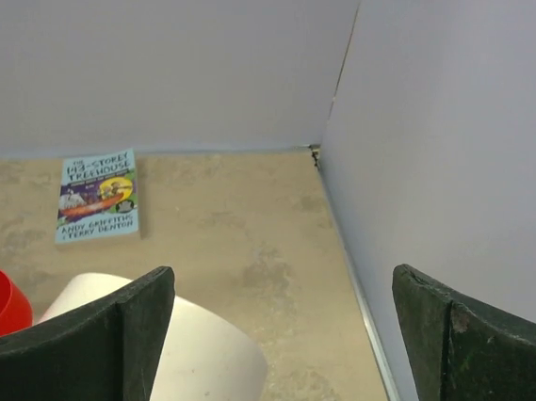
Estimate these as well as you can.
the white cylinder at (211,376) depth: 29.1 centimetres.
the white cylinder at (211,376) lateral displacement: 5.6 centimetres left.
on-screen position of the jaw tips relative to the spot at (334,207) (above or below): Below.
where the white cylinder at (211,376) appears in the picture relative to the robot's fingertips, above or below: Below.
